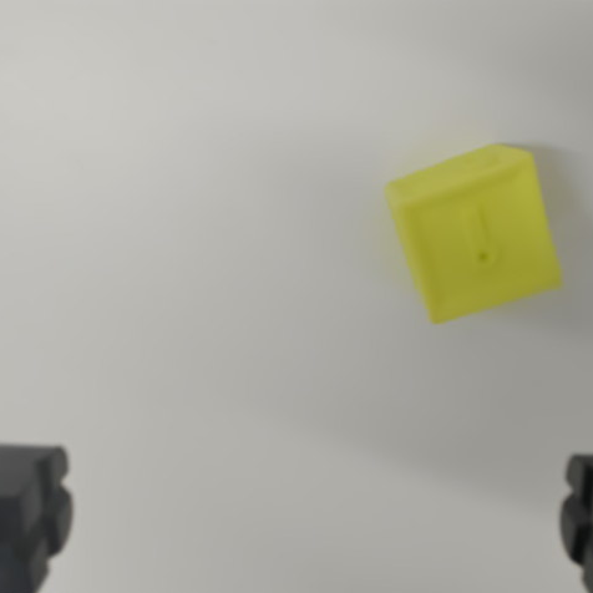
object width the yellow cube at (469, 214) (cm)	5.6
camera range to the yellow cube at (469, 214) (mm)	251
